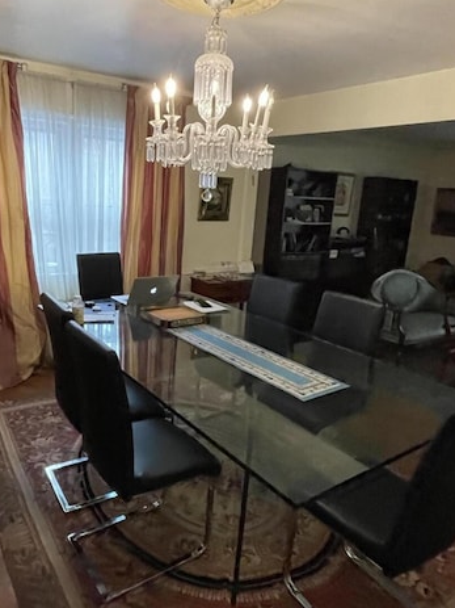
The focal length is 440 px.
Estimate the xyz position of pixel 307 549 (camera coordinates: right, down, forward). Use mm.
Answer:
(346, 1101, 1986)

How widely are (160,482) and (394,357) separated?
3.35 m

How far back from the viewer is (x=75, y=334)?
1.52 meters

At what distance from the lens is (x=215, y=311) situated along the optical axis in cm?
294

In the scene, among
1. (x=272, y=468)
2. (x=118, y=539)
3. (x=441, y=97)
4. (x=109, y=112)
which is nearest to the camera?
(x=272, y=468)

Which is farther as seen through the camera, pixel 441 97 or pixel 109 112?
pixel 109 112

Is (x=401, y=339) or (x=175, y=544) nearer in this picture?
(x=175, y=544)

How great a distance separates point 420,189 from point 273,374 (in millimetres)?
5122

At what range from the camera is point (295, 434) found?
5.56 feet

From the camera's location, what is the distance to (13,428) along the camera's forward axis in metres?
2.69

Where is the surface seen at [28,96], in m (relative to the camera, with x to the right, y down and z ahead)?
(-1.50, -1.54, 3.13)

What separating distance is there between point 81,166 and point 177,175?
0.83 m

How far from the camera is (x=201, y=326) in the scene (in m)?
2.66

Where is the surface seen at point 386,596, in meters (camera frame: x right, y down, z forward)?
(0.62, 1.17, 1.80)

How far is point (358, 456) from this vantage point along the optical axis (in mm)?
1580

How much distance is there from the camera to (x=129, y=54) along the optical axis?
2803 millimetres

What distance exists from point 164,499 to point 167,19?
2426mm

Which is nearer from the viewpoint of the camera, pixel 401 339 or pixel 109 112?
pixel 109 112

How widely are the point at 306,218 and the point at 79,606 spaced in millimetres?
4213

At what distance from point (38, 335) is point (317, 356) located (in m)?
2.30

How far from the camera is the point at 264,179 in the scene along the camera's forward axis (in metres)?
4.70

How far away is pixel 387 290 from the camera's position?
14.5ft

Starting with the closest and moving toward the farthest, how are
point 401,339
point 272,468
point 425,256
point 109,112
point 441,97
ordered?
point 272,468
point 441,97
point 109,112
point 401,339
point 425,256
